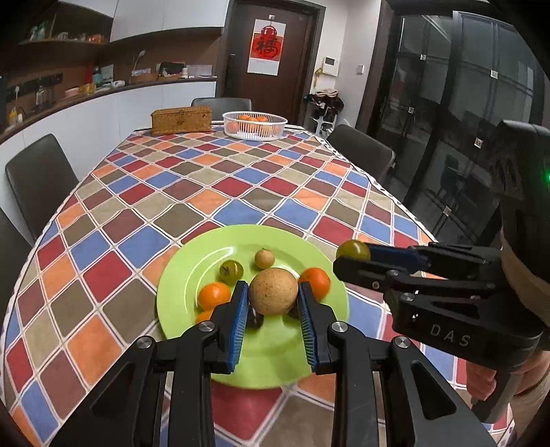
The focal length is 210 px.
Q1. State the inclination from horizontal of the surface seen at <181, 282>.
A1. Approx. 19 deg.

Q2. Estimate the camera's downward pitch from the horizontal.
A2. Approx. 37 deg.

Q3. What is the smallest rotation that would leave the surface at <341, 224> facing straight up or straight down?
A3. Approx. 0 deg.

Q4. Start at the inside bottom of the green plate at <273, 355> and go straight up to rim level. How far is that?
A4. Approx. 0.015 m.

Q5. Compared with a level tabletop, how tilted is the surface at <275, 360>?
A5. Approx. 21 deg.

